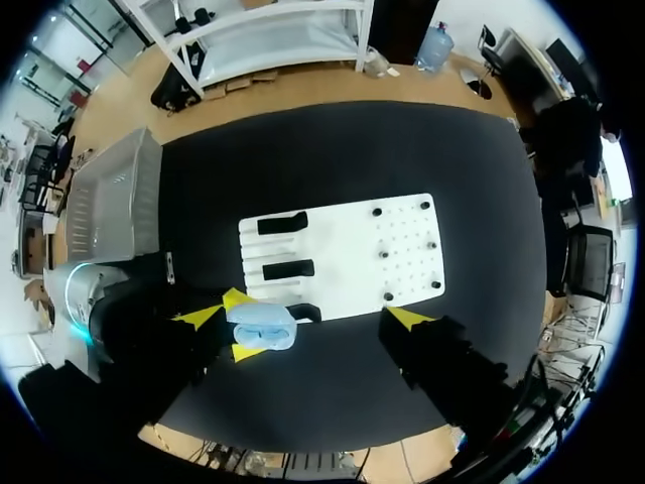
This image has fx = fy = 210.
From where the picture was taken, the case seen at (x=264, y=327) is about fifteen centimetres away.
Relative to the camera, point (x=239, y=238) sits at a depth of thirty centimetres.
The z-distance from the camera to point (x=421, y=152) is thirty centimetres.
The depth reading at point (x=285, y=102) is one hundred twelve centimetres.
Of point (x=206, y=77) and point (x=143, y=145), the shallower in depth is point (x=143, y=145).
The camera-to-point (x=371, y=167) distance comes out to thirty centimetres.
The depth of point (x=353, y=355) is twenty-eight centimetres.
